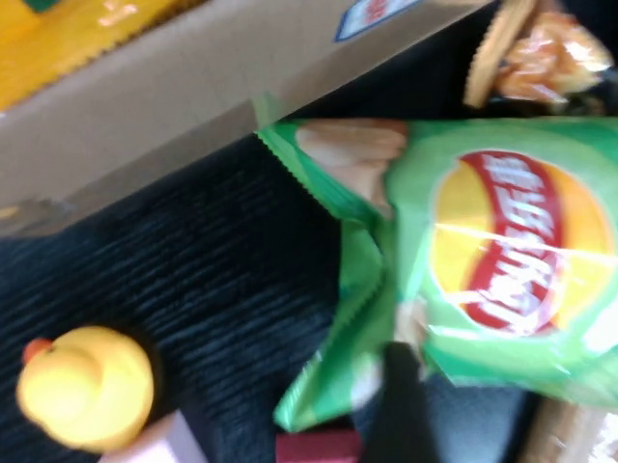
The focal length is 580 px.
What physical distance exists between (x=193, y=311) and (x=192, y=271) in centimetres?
1.7

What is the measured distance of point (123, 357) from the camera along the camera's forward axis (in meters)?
0.23

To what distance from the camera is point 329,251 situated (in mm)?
257

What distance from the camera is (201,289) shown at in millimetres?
257

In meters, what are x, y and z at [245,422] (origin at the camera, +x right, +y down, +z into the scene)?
(-0.026, 0.081, 0.256)

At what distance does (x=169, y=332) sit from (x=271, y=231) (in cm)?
6.2

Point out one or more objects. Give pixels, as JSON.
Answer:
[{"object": "green bag", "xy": [483, 251]}]

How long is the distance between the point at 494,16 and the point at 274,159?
0.11 meters

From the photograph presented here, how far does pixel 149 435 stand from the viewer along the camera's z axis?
0.23 meters

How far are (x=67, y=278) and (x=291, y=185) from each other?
104 millimetres

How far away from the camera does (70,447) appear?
0.25 meters

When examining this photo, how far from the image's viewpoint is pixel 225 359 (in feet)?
0.84

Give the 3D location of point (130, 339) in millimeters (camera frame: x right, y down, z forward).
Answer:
(-75, 43, 251)

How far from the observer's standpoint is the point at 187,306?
0.26m

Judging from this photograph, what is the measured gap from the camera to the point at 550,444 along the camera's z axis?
0.829ft
